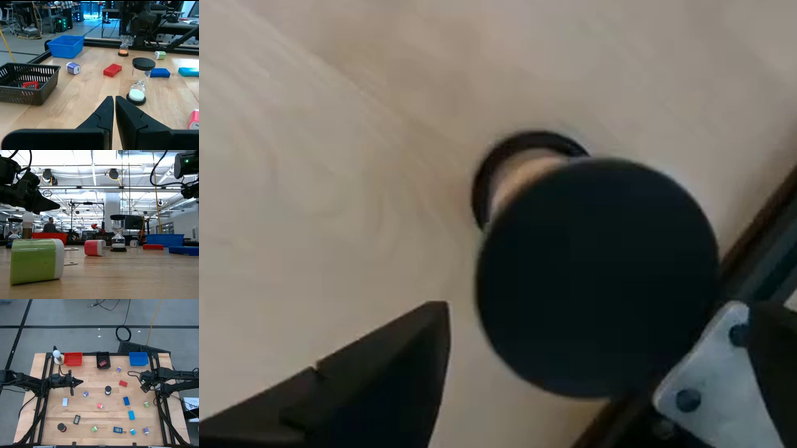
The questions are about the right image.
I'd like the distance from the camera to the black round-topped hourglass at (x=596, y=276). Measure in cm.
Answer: 9.7 centimetres
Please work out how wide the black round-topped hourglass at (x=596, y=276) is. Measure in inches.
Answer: 1.8 inches
